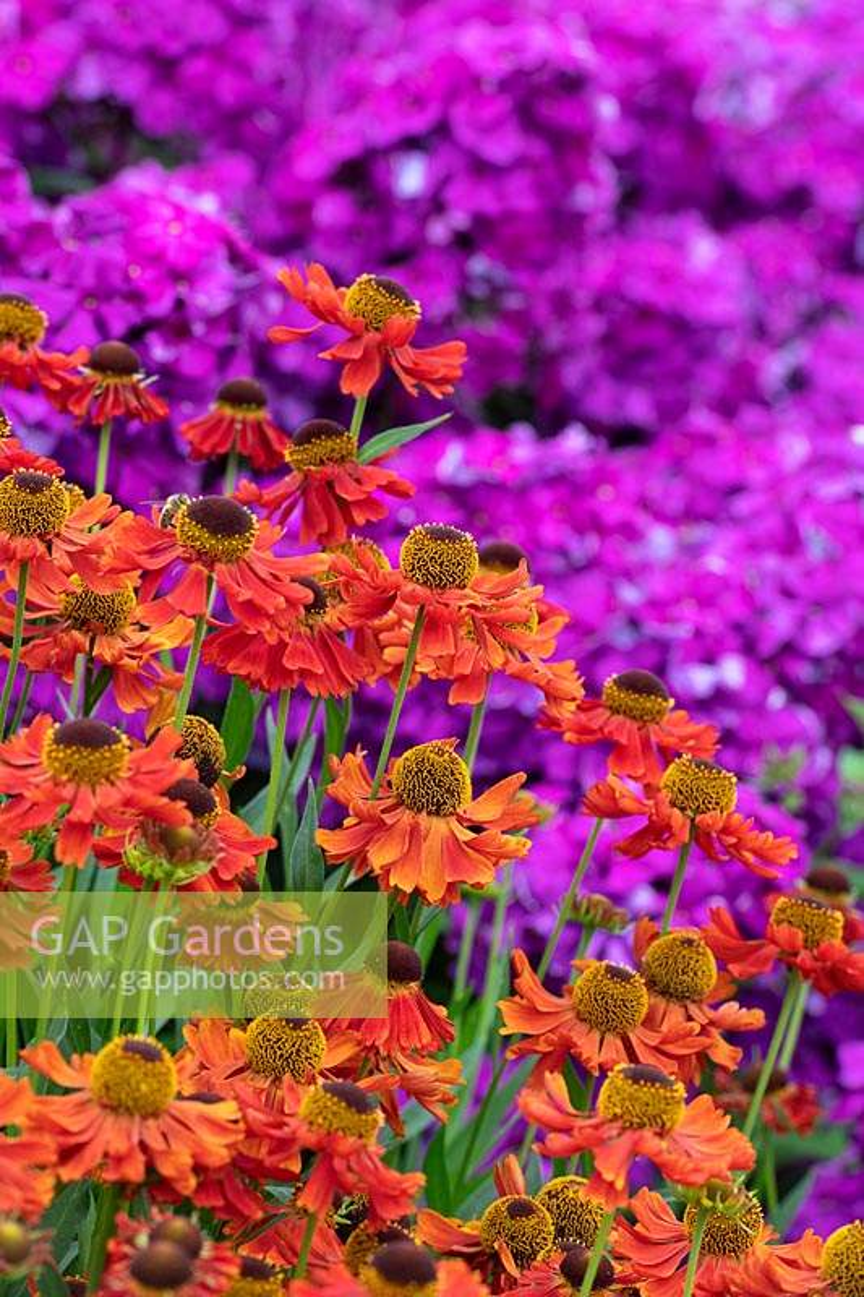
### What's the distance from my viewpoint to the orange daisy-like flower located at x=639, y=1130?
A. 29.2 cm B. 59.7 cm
B

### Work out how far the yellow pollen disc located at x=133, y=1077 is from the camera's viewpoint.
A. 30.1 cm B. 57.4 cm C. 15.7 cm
B

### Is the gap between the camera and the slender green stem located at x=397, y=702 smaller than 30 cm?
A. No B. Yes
A

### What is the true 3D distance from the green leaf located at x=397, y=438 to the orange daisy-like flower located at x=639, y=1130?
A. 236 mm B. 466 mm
A

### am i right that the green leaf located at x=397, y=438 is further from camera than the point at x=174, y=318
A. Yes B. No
B

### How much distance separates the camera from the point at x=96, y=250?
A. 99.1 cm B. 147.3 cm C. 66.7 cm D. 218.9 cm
A

